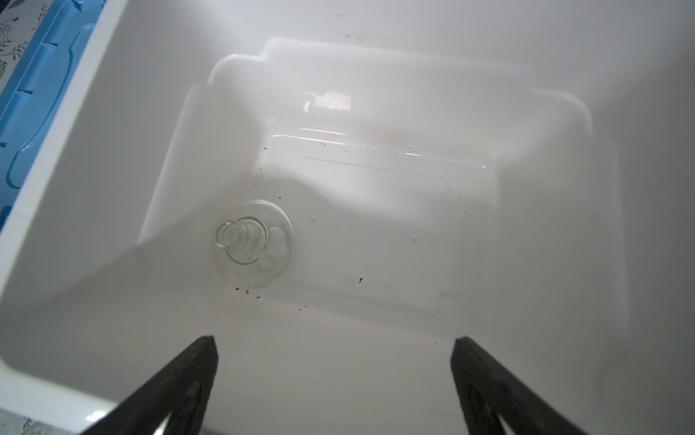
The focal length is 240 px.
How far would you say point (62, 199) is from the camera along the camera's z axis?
0.392ft

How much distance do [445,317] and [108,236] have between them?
278mm

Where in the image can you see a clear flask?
[252,243]

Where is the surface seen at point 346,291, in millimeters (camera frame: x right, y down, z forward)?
(12, 80, 258)

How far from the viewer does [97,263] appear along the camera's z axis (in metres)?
0.137

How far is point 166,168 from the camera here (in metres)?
0.173

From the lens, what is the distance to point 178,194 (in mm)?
186

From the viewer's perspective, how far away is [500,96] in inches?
7.79

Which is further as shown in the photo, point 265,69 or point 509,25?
point 265,69

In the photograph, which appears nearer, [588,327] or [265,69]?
[588,327]

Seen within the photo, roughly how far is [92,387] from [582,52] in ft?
1.038

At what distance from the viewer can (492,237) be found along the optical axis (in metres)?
0.257

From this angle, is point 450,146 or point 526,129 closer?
point 526,129

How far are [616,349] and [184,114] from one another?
306 millimetres

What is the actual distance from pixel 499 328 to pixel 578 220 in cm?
12.3

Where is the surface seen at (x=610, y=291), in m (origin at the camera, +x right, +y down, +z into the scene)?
(0.163, 0.044, 0.143)

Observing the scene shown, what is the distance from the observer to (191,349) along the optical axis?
0.081 metres

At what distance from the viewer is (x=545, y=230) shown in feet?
0.647
